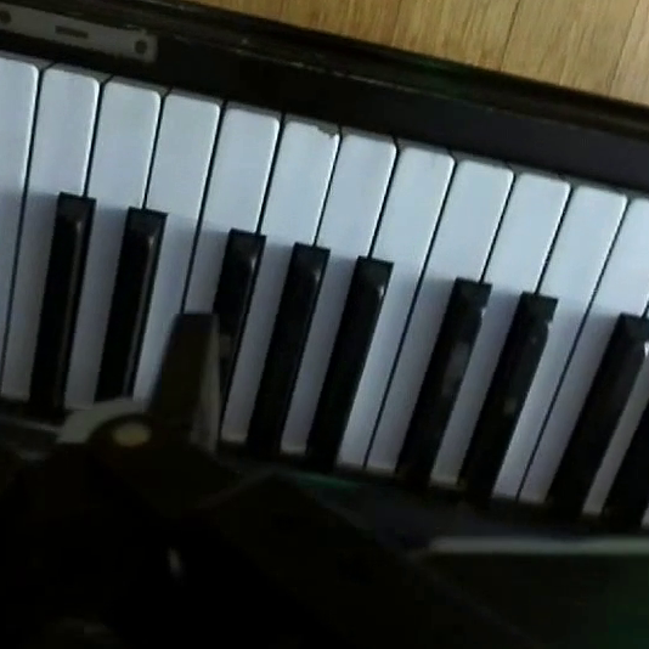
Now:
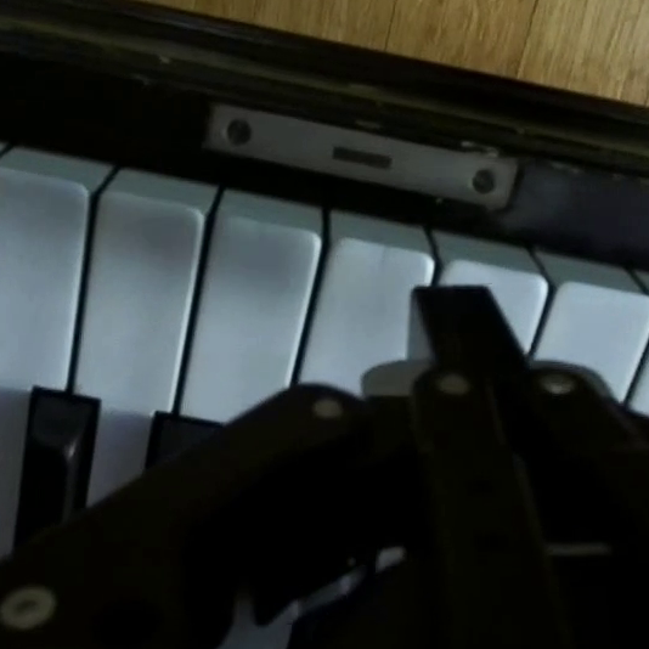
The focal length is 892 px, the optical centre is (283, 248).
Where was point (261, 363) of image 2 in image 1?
[11, 143]
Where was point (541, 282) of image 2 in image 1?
[157, 96]
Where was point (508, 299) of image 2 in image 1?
[139, 102]
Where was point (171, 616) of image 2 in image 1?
on the gripper
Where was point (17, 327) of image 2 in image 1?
out of view
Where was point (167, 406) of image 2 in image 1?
out of view
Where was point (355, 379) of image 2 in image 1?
[63, 152]
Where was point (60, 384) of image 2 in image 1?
out of view
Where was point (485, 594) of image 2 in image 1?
on the gripper
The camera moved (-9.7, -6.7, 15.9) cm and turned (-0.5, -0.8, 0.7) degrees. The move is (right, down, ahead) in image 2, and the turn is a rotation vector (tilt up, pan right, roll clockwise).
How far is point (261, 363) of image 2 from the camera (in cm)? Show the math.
In image 1: (11, 143)
Lens distortion: small
Corrected for the turn = (11, 143) rotated by (0.5, 0.8, -0.7) degrees = (23, 139)
Disparity in x = 23 - 261 = -238 px
Pixels from centre = 23 - 283 = -260 px
Depth = (focal length * move right - pixels from centre * move ahead) / disparity = (892 * (-9.7) - (-260) * 15.9) / (-238) = (-8652.4 - (-4134)) / (-238) = -4518.4 / (-238) = 19.0 cm
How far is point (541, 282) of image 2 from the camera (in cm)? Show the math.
In image 1: (157, 96)
Lens distortion: small
Corrected for the turn = (157, 96) rotated by (0.5, 0.8, -0.7) degrees = (168, 90)
Disparity in x = 168 - 541 = -373 px
Pixels from centre = 168 - 283 = -115 px
Depth = (focal length * move right - pixels from centre * move ahead) / disparity = (892 * (-9.7) - (-115) * 15.9) / (-373) = (-8652.4 - (-1828.5)) / (-373) = -6823.9 / (-373) = 18.3 cm
